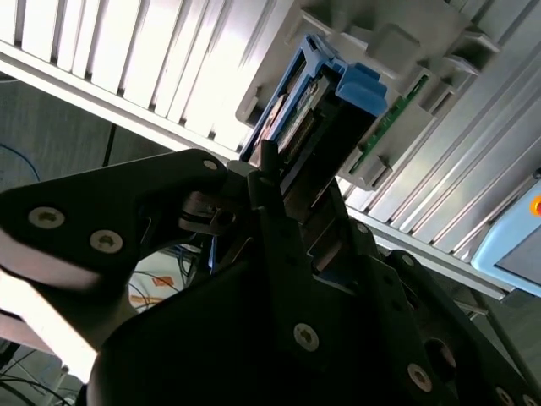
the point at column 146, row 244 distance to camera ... 0.098 meters
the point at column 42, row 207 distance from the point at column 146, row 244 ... 0.032 meters
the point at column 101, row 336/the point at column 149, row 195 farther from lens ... The point at column 149, row 195
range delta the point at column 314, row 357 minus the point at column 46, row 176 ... -1.356 meters
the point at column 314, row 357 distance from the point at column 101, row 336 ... 0.042 meters
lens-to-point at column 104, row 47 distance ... 0.376 meters
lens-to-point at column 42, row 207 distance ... 0.072 meters
